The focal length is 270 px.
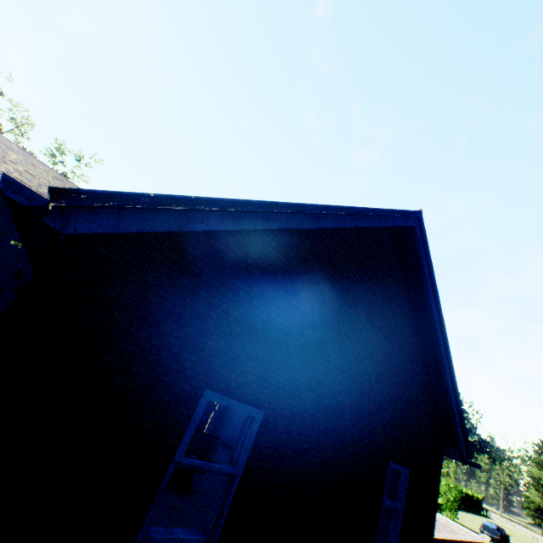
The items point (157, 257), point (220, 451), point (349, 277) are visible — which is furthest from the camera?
point (220, 451)

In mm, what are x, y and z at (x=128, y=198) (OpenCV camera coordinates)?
(-1237, -635, 2350)

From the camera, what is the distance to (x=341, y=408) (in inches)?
195

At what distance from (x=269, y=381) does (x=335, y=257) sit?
2.56m

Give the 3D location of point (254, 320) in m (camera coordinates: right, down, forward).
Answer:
(-0.25, 0.69, 3.85)

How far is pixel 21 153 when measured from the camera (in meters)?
19.7

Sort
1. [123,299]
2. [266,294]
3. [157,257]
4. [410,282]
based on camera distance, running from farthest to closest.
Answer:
1. [410,282]
2. [266,294]
3. [157,257]
4. [123,299]

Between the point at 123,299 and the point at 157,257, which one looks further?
the point at 157,257

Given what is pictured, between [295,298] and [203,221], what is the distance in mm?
2126

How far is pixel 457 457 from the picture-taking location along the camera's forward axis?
750 centimetres

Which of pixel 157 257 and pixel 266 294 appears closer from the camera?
pixel 157 257

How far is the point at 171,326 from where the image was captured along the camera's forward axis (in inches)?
122

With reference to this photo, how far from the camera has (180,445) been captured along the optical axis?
120 inches

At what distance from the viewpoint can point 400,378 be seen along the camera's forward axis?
648 centimetres

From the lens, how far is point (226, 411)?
14.5 metres

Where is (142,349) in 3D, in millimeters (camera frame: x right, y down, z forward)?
(-1378, 827, 2891)

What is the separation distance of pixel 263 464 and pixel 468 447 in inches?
271

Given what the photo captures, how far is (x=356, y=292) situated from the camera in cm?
555

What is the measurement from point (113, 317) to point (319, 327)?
10.5 feet

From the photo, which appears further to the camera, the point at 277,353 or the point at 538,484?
the point at 538,484

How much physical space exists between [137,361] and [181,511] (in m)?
5.20

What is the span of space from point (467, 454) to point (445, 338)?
3504 millimetres

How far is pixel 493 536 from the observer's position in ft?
92.9
